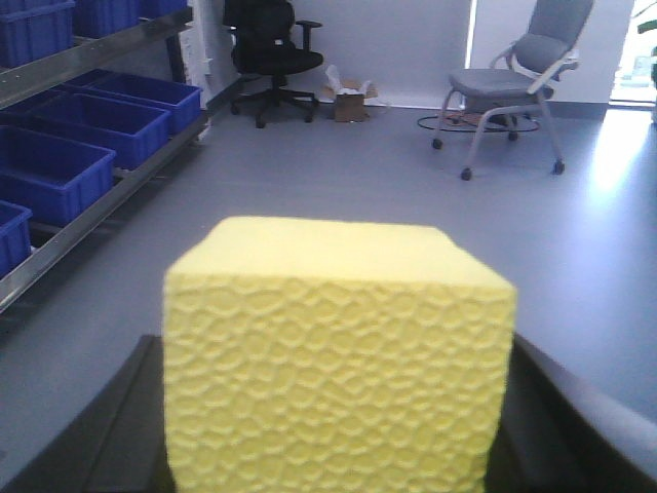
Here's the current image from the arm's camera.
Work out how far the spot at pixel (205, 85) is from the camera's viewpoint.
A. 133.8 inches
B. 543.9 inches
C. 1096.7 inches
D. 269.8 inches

A

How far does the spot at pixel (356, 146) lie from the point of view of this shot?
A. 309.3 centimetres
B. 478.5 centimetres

A

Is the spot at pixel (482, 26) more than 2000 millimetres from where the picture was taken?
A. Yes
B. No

A

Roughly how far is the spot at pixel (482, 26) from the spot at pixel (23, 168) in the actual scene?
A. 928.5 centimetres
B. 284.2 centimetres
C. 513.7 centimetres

B

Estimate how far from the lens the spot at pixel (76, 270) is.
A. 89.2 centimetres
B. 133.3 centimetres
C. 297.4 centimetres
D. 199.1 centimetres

D

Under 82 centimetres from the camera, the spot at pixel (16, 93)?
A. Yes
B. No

B

